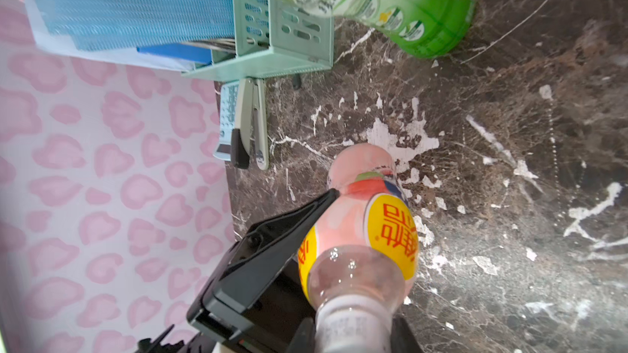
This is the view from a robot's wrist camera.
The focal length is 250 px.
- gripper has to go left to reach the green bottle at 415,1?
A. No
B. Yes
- A. No
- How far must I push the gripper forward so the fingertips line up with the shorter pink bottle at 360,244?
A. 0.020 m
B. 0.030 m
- B. 0.030 m
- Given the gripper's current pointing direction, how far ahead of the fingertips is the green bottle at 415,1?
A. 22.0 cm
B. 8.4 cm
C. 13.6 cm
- C. 13.6 cm
